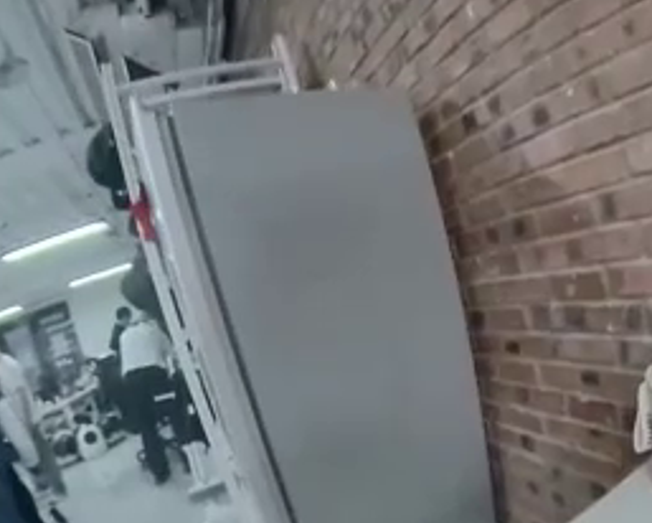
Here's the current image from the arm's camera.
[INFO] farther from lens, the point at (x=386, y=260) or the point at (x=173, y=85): The point at (x=173, y=85).
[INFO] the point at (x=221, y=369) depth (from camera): 0.596 meters.
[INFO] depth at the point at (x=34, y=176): 2.849 meters.
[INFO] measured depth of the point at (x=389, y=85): 0.984 meters.
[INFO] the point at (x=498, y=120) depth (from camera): 0.708 meters.
